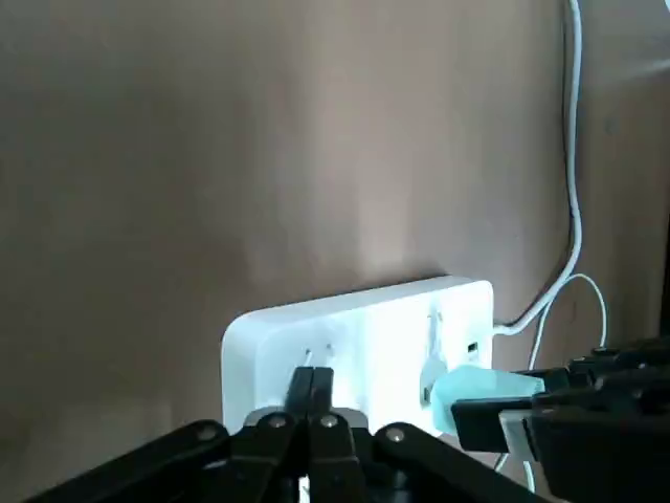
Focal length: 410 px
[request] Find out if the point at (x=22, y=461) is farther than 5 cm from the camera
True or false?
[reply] true
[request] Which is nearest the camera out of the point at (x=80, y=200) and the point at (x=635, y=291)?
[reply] the point at (x=80, y=200)
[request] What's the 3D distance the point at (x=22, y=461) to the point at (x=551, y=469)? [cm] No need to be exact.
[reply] approx. 19 cm
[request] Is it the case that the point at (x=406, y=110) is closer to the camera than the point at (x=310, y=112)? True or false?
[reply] false
